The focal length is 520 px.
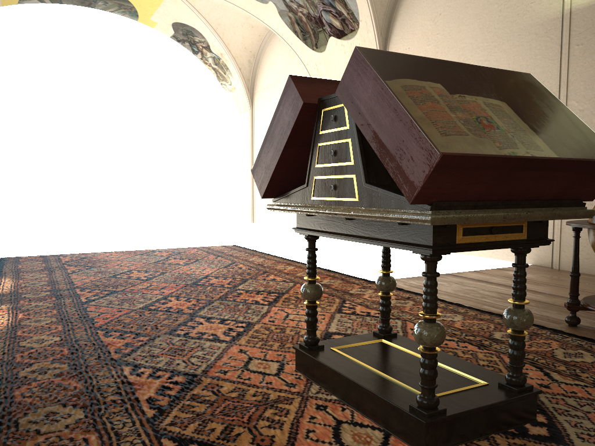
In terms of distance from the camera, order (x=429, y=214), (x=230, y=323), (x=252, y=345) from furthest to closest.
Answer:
(x=230, y=323)
(x=252, y=345)
(x=429, y=214)

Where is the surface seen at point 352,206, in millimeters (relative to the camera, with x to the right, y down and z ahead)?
(288, -141, 2706)

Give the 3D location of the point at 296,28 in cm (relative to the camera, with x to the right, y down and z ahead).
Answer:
(-4, -557, 1399)

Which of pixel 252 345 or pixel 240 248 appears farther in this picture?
pixel 240 248

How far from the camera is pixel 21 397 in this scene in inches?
124

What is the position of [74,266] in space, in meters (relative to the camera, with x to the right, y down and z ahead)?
(-3.65, 0.54, 8.44)

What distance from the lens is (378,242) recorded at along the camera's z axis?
2.69m

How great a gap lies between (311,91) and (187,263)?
6145mm

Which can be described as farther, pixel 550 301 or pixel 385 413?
pixel 550 301

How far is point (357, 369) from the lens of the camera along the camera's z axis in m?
3.13

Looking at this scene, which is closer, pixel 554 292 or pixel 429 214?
pixel 429 214

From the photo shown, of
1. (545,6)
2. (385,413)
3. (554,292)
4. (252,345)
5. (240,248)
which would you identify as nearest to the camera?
(385,413)

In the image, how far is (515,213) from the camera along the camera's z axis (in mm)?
2377

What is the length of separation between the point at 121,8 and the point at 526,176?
18.3 m

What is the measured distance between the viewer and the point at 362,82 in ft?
7.92

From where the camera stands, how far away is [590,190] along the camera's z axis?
263 cm

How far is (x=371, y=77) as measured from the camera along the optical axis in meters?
2.35

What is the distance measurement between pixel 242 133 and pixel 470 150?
60.0 ft

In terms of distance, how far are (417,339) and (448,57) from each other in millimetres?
9189

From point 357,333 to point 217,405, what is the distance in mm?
1831

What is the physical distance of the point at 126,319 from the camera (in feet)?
16.5

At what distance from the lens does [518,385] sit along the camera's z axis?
279 centimetres

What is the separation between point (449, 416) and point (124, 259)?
776cm
